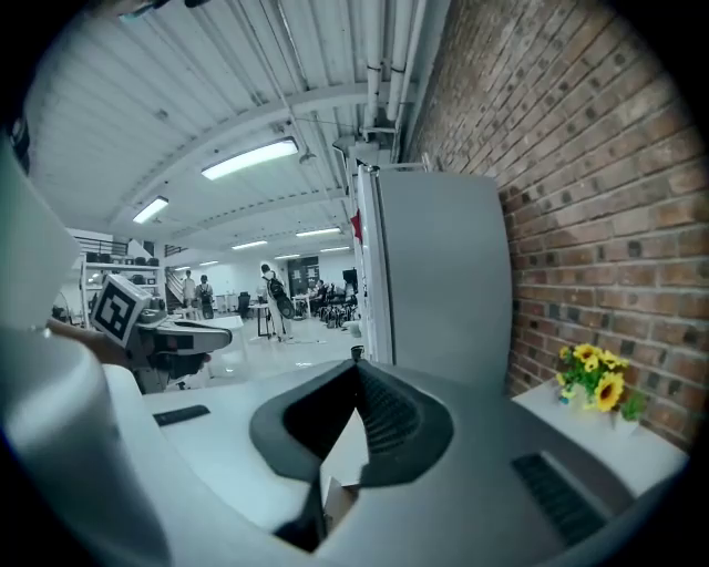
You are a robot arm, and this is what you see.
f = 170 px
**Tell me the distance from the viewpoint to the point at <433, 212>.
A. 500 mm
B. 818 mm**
A. 500 mm

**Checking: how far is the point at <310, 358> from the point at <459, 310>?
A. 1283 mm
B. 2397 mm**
B. 2397 mm

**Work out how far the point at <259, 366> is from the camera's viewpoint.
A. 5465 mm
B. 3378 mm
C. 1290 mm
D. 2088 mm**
D. 2088 mm

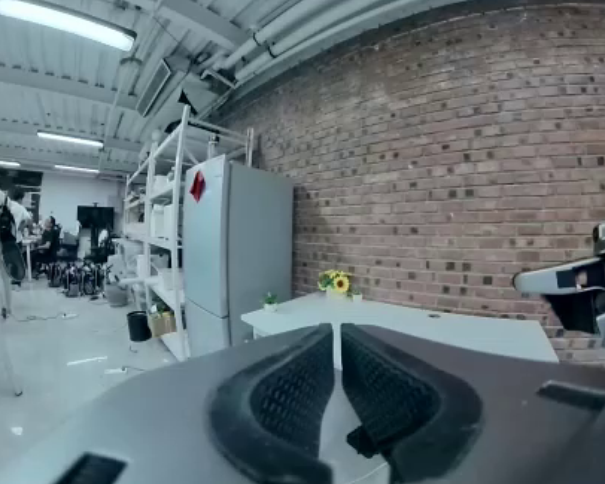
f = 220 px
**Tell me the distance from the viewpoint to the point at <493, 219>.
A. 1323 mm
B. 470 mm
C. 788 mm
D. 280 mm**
C. 788 mm

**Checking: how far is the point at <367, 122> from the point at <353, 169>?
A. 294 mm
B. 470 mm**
A. 294 mm

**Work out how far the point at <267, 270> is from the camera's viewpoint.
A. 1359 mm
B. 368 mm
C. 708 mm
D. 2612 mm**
A. 1359 mm

